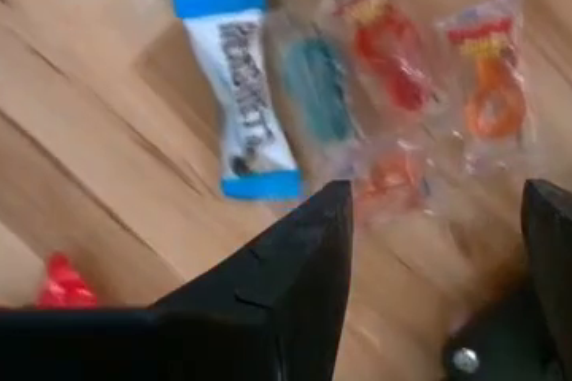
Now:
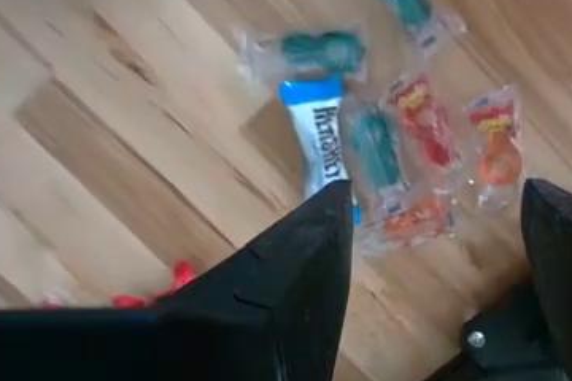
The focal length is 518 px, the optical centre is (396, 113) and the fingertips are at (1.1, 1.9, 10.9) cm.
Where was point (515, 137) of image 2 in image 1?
[515, 66]
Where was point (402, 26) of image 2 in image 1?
out of view
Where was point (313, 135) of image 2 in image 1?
[220, 64]
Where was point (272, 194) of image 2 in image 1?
[182, 159]
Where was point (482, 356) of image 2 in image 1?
out of view
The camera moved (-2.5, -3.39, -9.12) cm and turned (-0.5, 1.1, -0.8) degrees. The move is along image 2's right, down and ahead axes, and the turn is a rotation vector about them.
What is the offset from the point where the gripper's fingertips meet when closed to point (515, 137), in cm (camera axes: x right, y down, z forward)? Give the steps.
Match in image 1: (515, 66)
Lens distortion: small
Corrected for the turn = (515, 66) rotated by (0.5, -1.1, 0.8) degrees = (505, 63)
Shift in y = 63 - 137 = -74 px
Pixels from centre = 63 - 113 = -50 px
Depth = (focal length × move down - pixels from centre × move ahead) / shift = (518 × (-3.39) - (-50) × (-9.12)) / (-74) = (-1756.02 - 456) / (-74) = -2212.02 / (-74) = 29.9 cm
Right of the camera = (x - centre x) × depth / focal length = (515 - 396) × 29.9 / 518 = 6.9 cm
Down from the camera = (y - centre y) × depth / focal length = (137 - 113) × 29.9 / 518 = 1.4 cm
From the fingertips = (right, down, depth) - fingertips = (6.9, 1.4, 29.9) - (1.1, 1.9, 10.9) = (5.8, -0.5, 19.0) cm
If I closed now, would that point be between the fingertips? no
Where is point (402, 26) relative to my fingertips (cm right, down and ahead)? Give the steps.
Match in image 1: out of view, so can't triangulate
Depth ≈ 29.6 cm
Right of the camera = (x - centre x) × depth / focal length = (402 - 396) × 29.6 / 518 = 0.3 cm
Down from the camera = (y - centre y) × depth / focal length = (26 - 113) × 29.6 / 518 = -5.0 cm
From the fingertips = (right, down, depth) - fingertips = (0.3, -5.0, 29.6) - (1.1, 1.9, 10.9) = (-0.8, -6.9, 18.7) cm
If I closed now, would that point be between the fingertips? no
